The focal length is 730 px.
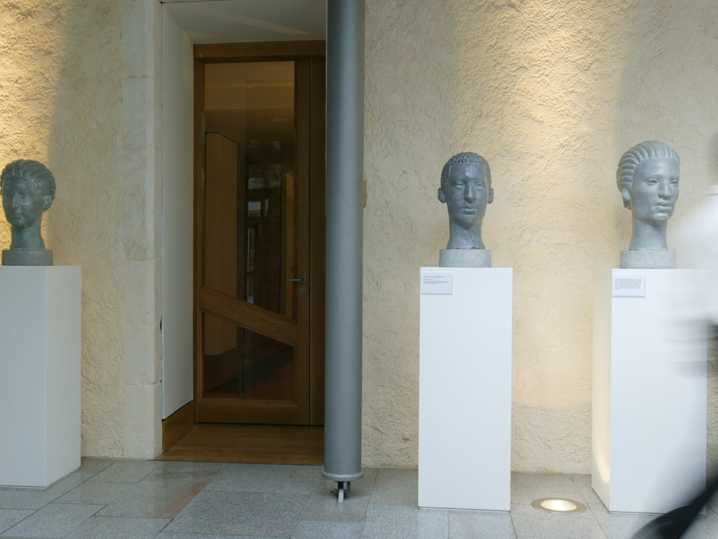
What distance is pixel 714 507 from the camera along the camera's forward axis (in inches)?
138

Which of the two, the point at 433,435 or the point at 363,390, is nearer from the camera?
the point at 433,435

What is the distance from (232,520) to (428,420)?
105 centimetres

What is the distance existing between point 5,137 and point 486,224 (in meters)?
3.07

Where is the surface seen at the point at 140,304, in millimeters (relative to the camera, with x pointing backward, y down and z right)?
(-4513, 216, -1350)

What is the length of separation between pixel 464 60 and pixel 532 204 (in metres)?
0.94

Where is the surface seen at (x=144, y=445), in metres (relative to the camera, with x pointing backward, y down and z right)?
(-4.50, 1.09, -1.32)

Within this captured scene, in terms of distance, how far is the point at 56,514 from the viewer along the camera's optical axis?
3.49 meters

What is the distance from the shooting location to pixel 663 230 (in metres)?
3.65

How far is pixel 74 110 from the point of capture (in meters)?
4.57

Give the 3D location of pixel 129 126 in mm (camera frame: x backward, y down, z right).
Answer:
(-4516, -888, -1422)

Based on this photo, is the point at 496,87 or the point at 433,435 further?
the point at 496,87

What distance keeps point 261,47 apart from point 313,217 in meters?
1.29

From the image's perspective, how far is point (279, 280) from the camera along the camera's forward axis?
5.37 metres

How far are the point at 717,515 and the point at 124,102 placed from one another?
3.99 metres

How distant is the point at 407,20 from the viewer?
4.38 metres

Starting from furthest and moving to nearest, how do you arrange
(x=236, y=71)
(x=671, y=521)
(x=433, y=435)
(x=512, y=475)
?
(x=236, y=71), (x=512, y=475), (x=433, y=435), (x=671, y=521)

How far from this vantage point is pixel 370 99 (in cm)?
439

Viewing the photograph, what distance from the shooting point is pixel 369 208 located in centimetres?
441

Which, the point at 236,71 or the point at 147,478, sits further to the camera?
the point at 236,71

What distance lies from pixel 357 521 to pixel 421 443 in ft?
1.60

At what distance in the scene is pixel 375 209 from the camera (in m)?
4.41

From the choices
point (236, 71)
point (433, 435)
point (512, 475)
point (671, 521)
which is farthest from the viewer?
point (236, 71)
